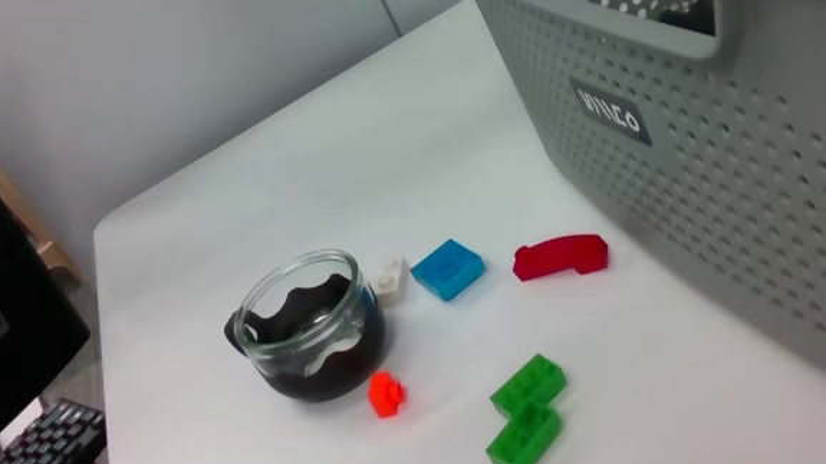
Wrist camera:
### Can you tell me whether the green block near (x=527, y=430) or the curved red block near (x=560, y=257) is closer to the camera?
the green block

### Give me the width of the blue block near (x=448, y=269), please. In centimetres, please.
approximately 3.4 centimetres

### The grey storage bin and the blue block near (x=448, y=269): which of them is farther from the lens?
the blue block

